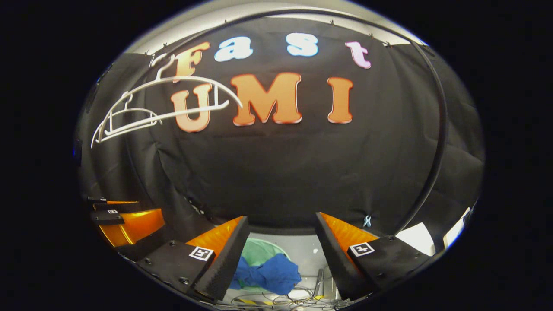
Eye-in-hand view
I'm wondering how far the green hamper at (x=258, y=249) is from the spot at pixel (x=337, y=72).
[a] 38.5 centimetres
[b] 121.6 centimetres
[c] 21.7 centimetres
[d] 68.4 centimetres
[b] 121.6 centimetres
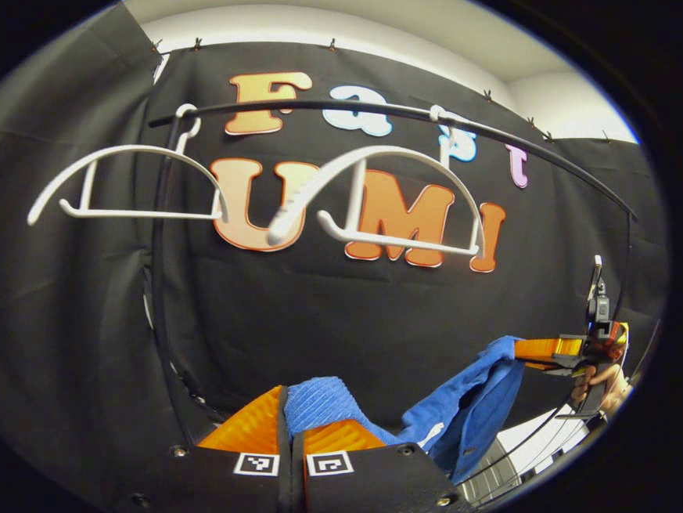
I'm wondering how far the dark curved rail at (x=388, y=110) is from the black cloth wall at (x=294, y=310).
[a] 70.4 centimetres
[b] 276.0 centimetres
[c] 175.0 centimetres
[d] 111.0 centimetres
[a] 70.4 centimetres
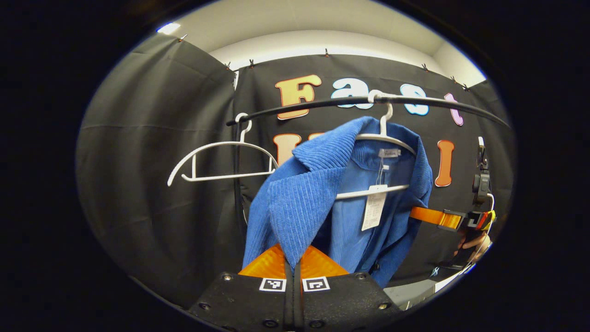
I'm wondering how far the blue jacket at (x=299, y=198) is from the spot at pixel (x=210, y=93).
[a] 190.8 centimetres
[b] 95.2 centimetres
[b] 95.2 centimetres
